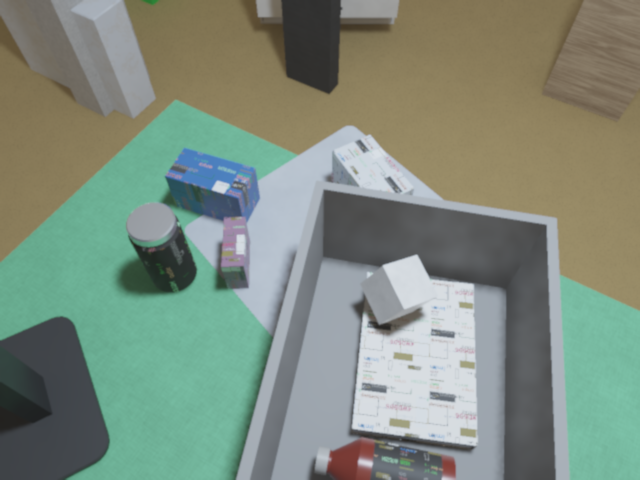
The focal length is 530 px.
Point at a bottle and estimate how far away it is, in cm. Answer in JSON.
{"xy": [383, 462], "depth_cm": 58.5}
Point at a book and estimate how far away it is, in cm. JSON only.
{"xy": [420, 372], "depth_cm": 68.5}
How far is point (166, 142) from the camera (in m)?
0.944
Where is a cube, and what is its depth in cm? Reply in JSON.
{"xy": [398, 289], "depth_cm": 66.1}
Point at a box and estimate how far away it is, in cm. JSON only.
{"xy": [236, 253], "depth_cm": 73.7}
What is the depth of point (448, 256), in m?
0.738
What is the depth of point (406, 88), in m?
2.143
